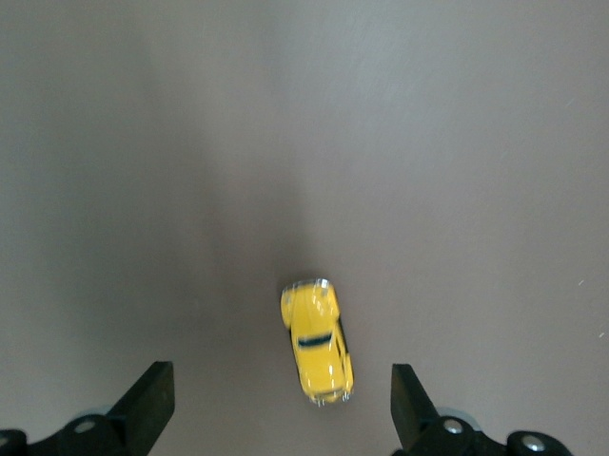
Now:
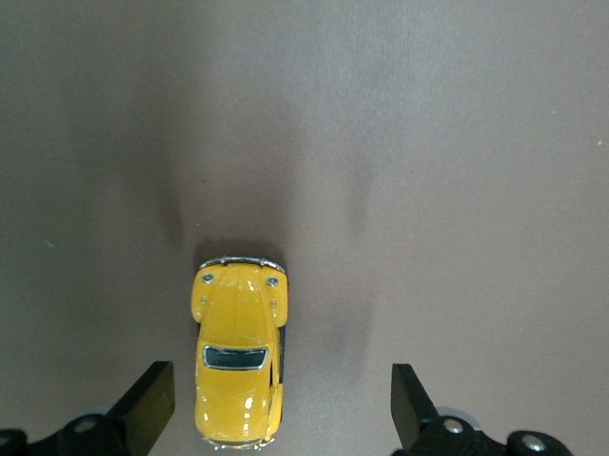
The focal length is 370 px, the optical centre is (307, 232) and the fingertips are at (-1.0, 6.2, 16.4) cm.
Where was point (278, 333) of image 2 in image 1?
[337, 324]
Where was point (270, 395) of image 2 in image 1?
[341, 361]
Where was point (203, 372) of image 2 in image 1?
[299, 356]
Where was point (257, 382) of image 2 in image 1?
[331, 353]
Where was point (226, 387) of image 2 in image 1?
[315, 361]
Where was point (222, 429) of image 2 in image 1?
[319, 387]
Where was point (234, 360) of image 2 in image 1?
[315, 344]
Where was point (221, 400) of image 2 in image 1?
[314, 369]
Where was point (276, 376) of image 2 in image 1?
[342, 348]
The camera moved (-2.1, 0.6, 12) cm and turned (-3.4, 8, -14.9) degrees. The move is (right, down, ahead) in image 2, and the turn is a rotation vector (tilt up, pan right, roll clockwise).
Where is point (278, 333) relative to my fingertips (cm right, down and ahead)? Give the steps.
Match in image 1: (337, 324)
Lens distortion: small
Without the rotation = (337, 324) rotated by (3.4, -8, 14.9) degrees = (264, 299)
Parallax in y = 299 - 333 = -34 px
Pixels from centre = 299 - 232 = 67 px
Depth = (focal length · move down - pixels from centre · move ahead) / parallax = (370 · 0.6 - 67 · 12) / (-34) = (222 - 804) / (-34) = -582 / (-34) = 17.1 cm
Right of the camera = (x - centre x) · depth / focal length = (278 - 307) · 17.1 / 370 = -1.3 cm
Down from the camera = (y - centre y) · depth / focal length = (333 - 232) · 17.1 / 370 = 4.7 cm
Offset = (right, down, depth) - fingertips = (-1.3, 4.7, 17.1) - (-1.0, 6.2, 16.4) = (-0.3, -1.5, 0.7) cm
Would the fingertips close on that exact spot? maybe
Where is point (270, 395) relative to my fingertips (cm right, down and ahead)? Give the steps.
Match in image 1: (341, 361)
Lens distortion: small
Without the rotation = (341, 361) rotated by (3.4, -8, 14.9) degrees = (259, 335)
Parallax in y = 335 - 395 = -60 px
Pixels from centre = 335 - 232 = 103 px
Depth = (focal length · move down - pixels from centre · move ahead) / parallax = (370 · 0.6 - 103 · 12) / (-60) = (222 - 1236) / (-60) = -1014 / (-60) = 16.9 cm
Right of the camera = (x - centre x) · depth / focal length = (270 - 307) · 16.9 / 370 = -1.7 cm
Down from the camera = (y - centre y) · depth / focal length = (395 - 232) · 16.9 / 370 = 7.4 cm
Offset = (right, down, depth) - fingertips = (-1.7, 7.4, 16.9) - (-1.0, 6.2, 16.4) = (-0.7, 1.2, 0.5) cm
Would the fingertips close on that exact spot? maybe
